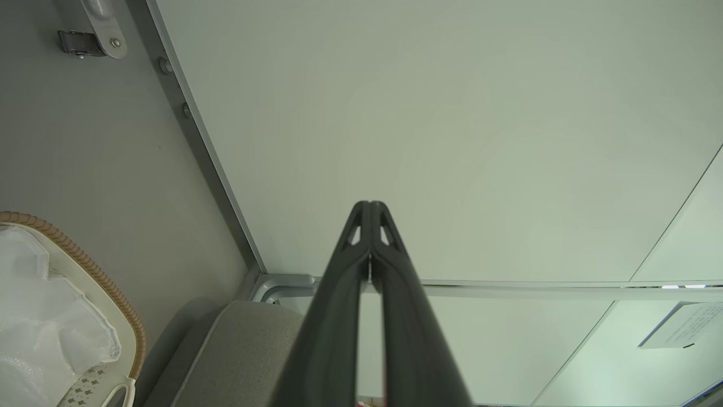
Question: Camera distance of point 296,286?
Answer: 91 centimetres

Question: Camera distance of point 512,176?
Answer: 61 centimetres

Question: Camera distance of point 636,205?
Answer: 61 centimetres

